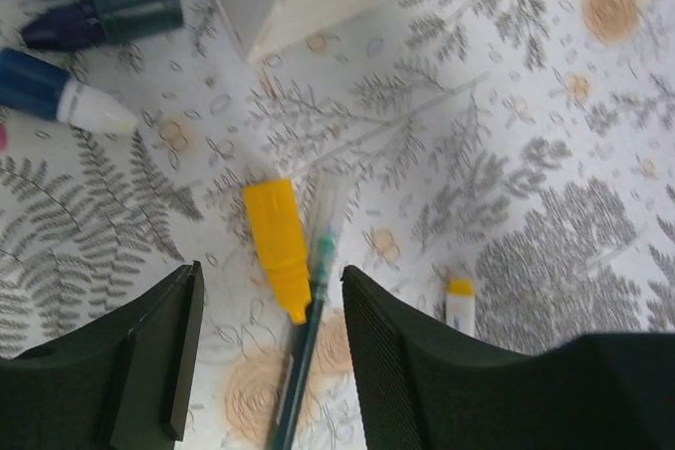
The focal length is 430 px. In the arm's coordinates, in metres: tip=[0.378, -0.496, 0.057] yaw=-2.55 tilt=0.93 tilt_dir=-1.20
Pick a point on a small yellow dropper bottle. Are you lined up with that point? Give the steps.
Small yellow dropper bottle: at (270, 198)
Going straight down, the gripper lands at: (246, 260)
Gap right in the picture ≈ 0.008 m
Gap up in the picture ≈ 0.027 m
Picture right, in the arm's axes = (cos(yaw), sin(yaw)) = (cos(-2.55), sin(-2.55)) = (-0.830, -0.558)
Picture up, in the arm's axes = (-sin(yaw), cos(yaw)) = (0.558, -0.830)
Move = gap right × picture right + gap up × picture up = 0.008 × (-0.830, -0.558) + 0.027 × (0.558, -0.830) = (0.008, -0.027) m
New position = tip + move = (0.378, -0.496) + (0.008, -0.027) = (0.386, -0.523) m
Distance to move = √(0.008² + (-0.027)²) = 0.028 m
Lined up (within 0.02 m)? 0.028 ≥ 0.02, so no
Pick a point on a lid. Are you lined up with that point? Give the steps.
Lid: at (27, 81)
Going straight down, the gripper lands at: (246, 260)
Gap right in the picture ≈ -0.083 m
Gap up in the picture ≈ 0.067 m
Picture right, in the arm's axes = (cos(yaw), sin(yaw)) = (cos(-2.55), sin(-2.55)) = (-0.830, -0.558)
Picture up, in the arm's axes = (-sin(yaw), cos(yaw)) = (0.558, -0.830)
Move = gap right × picture right + gap up × picture up = -0.083 × (-0.830, -0.558) + 0.067 × (0.558, -0.830) = (0.106, -0.009) m
New position = tip + move = (0.378, -0.496) + (0.106, -0.009) = (0.484, -0.505) m
Distance to move = √(0.106² + (-0.009)²) = 0.106 m
Lined up (within 0.02 m)? 0.106 ≥ 0.02, so no
